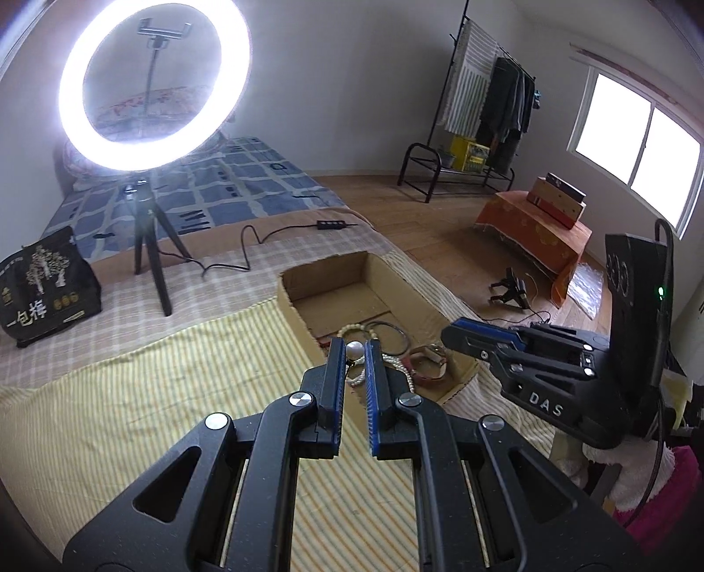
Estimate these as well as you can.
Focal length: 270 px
Along the viewing direction, how far away is pixel [432, 258]? Give it in feet.
Answer: About 4.1 feet
Along the viewing direction, how far away is pixel [427, 208]? Give it in feet.
Answer: About 5.7 feet
Along the viewing direction, how far away is pixel [442, 178]? Give it in feet.
Answer: About 7.6 feet
Along the viewing direction, how far away is pixel [463, 305]? Give it in feet.
Answer: About 1.6 feet
Along the viewing direction, how far away is pixel [379, 146]? Give it in feet.
Answer: About 6.3 feet
